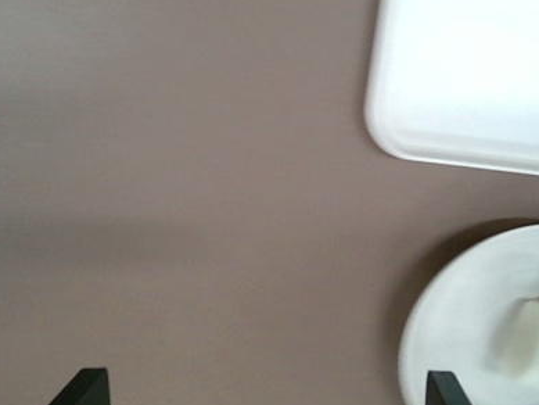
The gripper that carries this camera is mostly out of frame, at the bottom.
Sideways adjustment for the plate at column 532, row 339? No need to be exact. 7in right
